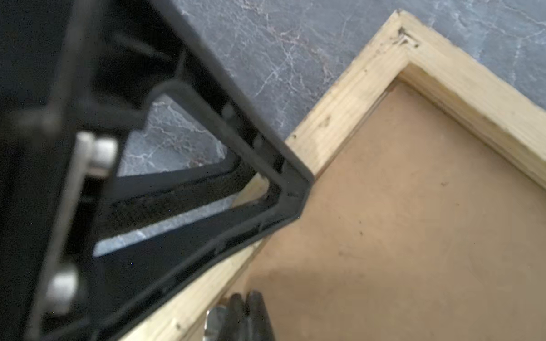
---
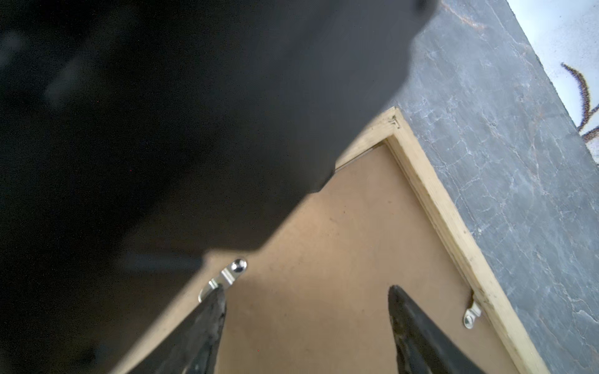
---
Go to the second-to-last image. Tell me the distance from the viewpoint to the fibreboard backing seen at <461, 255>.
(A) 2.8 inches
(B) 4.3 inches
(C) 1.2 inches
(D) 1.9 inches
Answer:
(B)
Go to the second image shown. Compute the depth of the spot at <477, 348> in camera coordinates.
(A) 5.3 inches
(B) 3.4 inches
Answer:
(A)
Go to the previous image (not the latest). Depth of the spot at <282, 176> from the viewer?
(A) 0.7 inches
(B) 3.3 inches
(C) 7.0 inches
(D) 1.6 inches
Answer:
(B)
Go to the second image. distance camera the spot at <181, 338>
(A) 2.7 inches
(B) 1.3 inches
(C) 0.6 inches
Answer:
(A)
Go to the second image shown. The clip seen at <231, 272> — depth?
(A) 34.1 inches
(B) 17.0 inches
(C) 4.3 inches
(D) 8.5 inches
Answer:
(C)
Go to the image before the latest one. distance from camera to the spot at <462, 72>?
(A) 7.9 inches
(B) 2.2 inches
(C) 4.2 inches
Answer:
(C)
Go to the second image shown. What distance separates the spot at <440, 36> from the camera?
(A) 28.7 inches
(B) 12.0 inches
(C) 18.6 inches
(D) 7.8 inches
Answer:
(D)
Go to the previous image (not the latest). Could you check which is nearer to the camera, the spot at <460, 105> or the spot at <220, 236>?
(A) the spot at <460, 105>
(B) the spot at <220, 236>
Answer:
(B)
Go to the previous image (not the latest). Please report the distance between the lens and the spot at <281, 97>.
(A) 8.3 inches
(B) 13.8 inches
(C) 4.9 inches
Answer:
(C)
